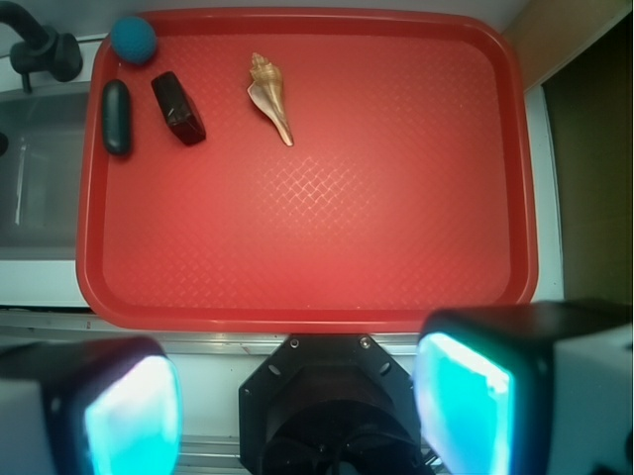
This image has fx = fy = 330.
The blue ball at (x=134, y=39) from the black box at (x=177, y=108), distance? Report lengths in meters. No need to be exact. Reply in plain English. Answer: I'd say 0.09 metres.
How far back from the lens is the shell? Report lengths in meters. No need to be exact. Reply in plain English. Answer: 0.28 metres.
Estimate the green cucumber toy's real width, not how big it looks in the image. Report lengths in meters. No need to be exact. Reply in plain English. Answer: Maybe 0.02 metres.
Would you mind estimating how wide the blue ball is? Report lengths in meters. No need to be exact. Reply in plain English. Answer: 0.04 metres
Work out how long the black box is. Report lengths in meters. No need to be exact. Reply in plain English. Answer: I make the black box about 0.06 metres.
